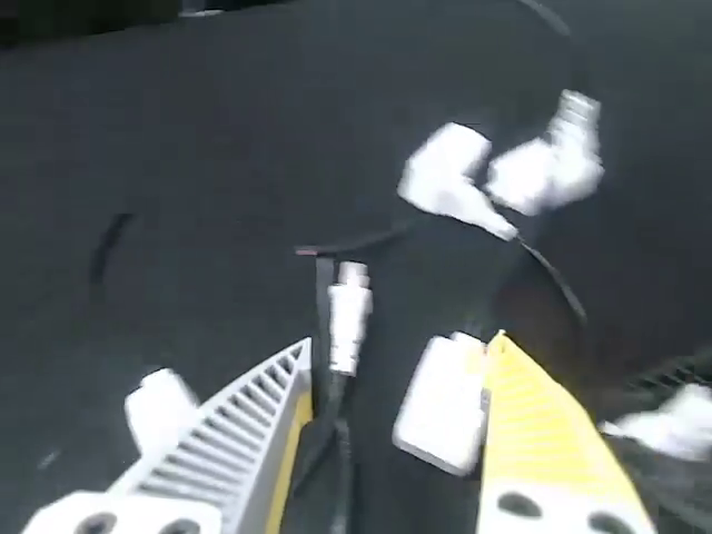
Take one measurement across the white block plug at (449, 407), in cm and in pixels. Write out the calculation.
Actual span ≈ 5.9 cm
Endpoints: (428, 462), (476, 338)
Span in pixels = √((476 − 428)² + (462 − 338)²) = 133 px
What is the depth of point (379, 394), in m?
0.226
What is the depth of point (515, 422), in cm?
9.8
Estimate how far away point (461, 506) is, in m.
0.201
